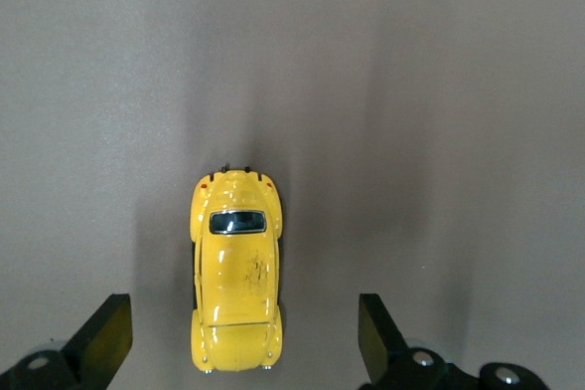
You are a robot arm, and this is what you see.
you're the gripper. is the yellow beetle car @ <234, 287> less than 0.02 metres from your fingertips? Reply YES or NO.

YES.

